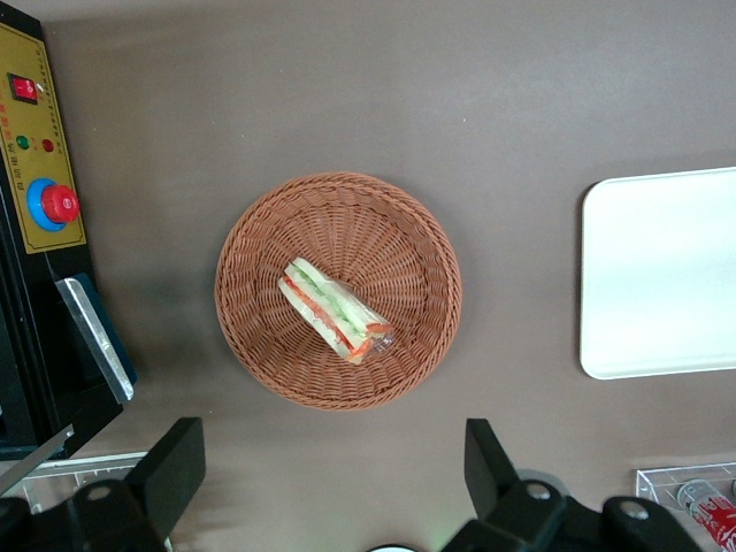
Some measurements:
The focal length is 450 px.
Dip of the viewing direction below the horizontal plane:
77°
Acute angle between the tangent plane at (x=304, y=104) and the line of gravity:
90°
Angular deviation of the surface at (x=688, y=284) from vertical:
90°
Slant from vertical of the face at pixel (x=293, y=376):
36°
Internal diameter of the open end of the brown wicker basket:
27 cm
